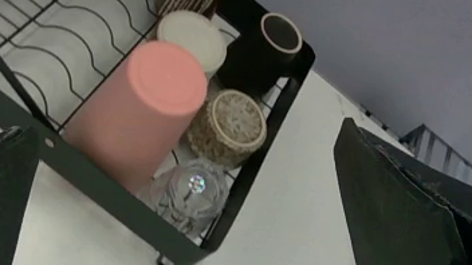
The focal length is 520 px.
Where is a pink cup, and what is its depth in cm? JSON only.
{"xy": [137, 110], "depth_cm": 35.3}
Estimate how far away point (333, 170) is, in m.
0.603
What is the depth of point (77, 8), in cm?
54.6
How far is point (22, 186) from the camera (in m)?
0.139
